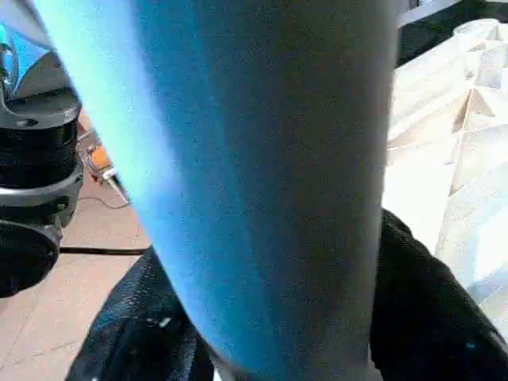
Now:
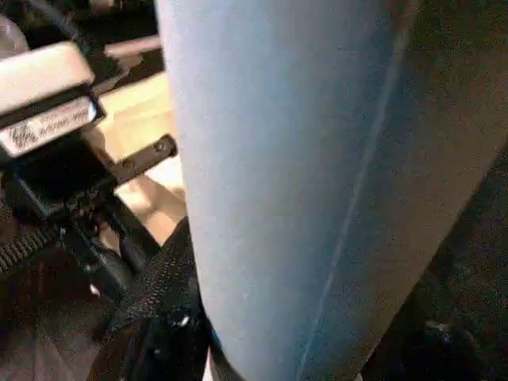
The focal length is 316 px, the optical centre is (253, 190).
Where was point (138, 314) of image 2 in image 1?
on the gripper
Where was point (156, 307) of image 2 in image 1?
on the gripper
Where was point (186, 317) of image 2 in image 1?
on the gripper
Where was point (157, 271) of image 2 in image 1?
on the gripper
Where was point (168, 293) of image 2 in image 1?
on the gripper
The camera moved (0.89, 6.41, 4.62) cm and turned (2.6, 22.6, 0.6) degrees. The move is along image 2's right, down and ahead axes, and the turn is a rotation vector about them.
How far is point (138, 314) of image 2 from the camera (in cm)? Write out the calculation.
In image 1: it moves with the camera, so can't triangulate
Estimated depth ~ 7.0 cm
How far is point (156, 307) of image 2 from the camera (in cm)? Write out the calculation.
In image 1: it moves with the camera, so can't triangulate
Estimated depth ~ 7.1 cm
